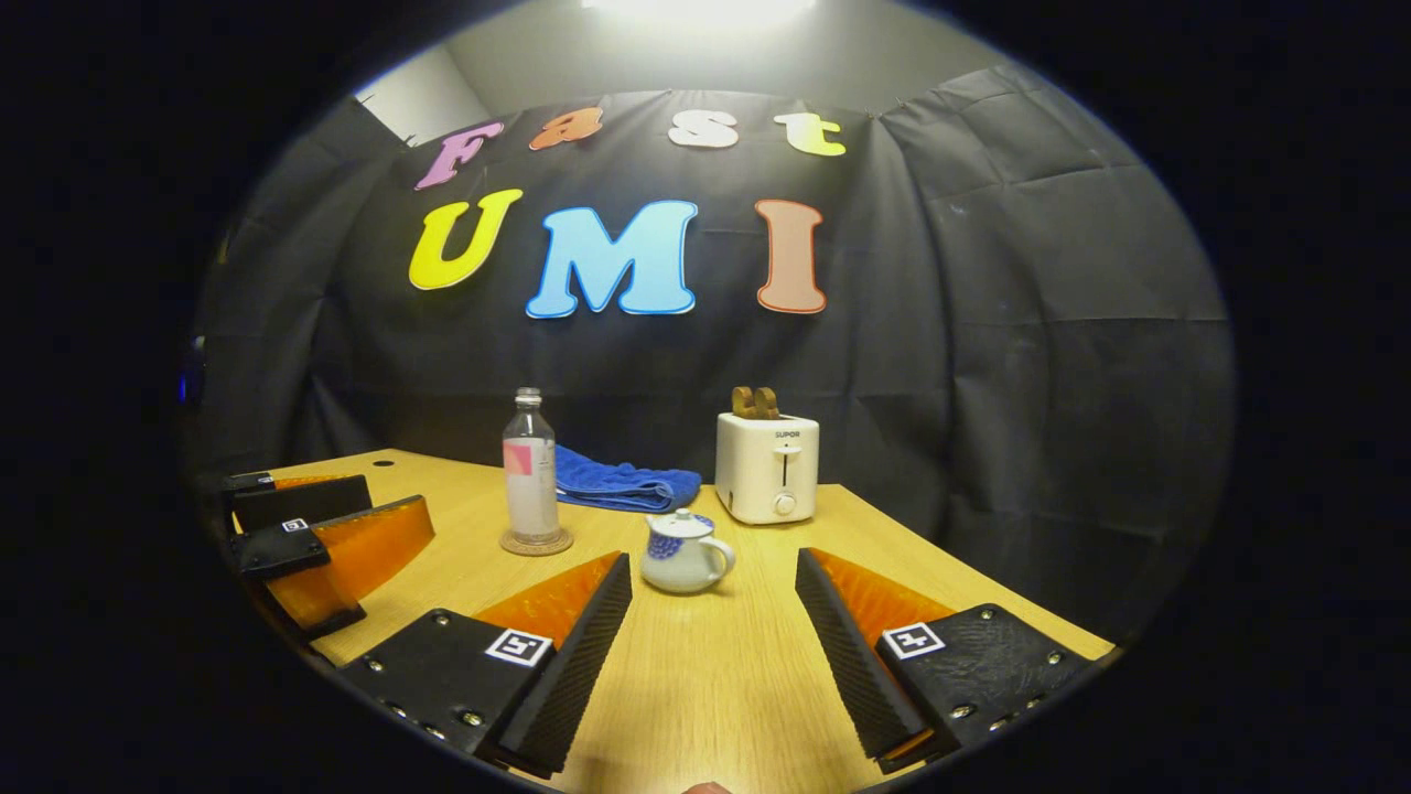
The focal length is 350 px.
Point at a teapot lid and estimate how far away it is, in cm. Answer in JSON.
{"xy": [678, 525], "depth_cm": 31.3}
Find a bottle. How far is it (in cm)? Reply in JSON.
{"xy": [531, 483], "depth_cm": 34.0}
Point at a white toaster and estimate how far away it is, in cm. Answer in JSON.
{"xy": [766, 448], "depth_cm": 46.3}
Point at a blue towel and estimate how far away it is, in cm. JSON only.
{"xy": [634, 489], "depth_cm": 53.5}
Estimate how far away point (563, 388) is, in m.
0.675
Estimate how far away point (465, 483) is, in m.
0.547
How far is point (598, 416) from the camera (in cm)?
68.9
